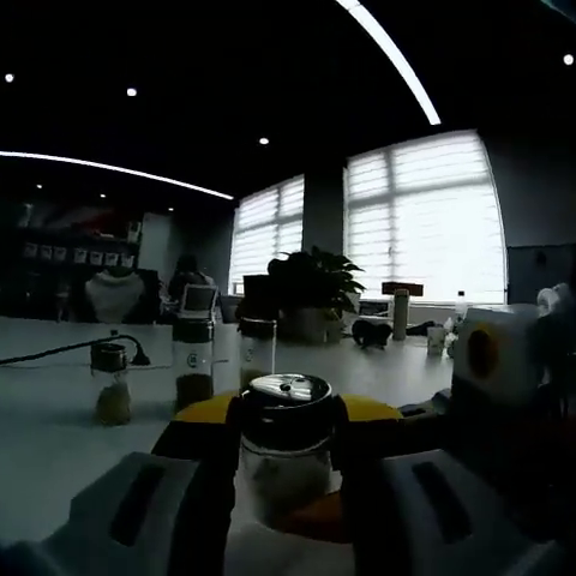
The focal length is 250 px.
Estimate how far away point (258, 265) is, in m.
3.902
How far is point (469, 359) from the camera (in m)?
0.112
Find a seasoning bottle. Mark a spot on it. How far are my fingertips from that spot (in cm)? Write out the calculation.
Where the fingertips would meet: pixel (283, 384), depth ≈ 12.4 cm
Seasoning bottle: pixel (258, 333), depth ≈ 35.8 cm
Ahead = object depth − fingertip depth = 35.8 − 12.4 = 23.4 cm
Right of the fingertips ≈ -4.1 cm
Down from the fingertips ≈ 1.6 cm
Distance = √(ahead² + right² + down²) = √(23.4² + (-4.1)² + 1.6²) = 23.8 cm
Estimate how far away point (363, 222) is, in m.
2.659
